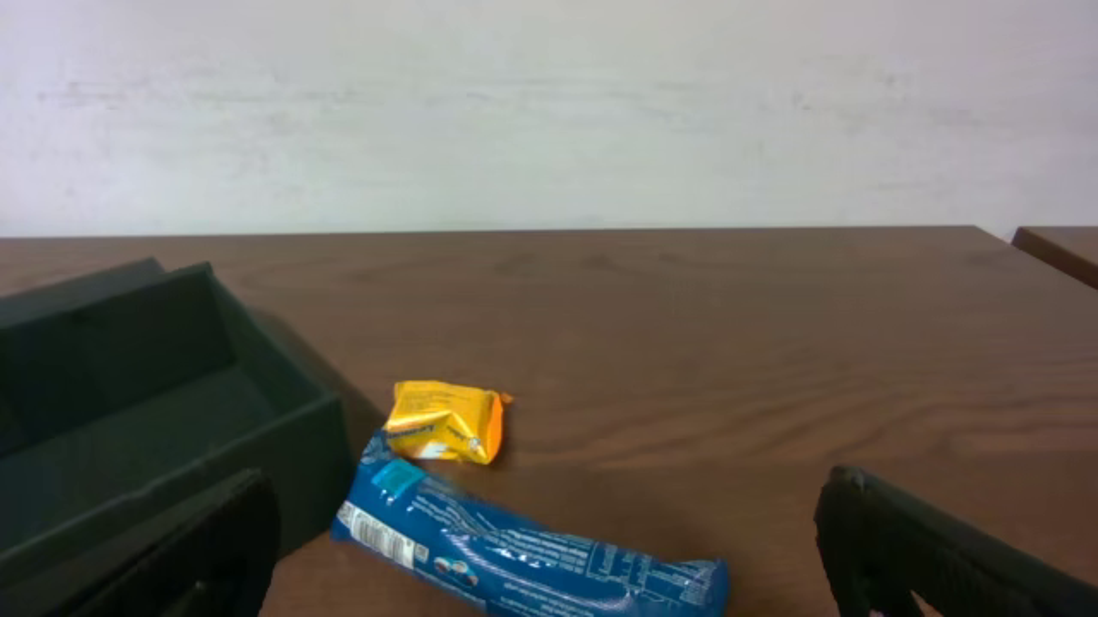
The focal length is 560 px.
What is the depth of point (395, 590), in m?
0.254
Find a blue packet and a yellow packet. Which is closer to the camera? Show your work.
Blue packet: pixel (524, 571), depth ≈ 22.2 cm
Yellow packet: pixel (443, 425), depth ≈ 30.8 cm
Depths: 22.2 < 30.8
Answer: blue packet
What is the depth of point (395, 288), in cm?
49.4
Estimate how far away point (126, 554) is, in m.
0.064
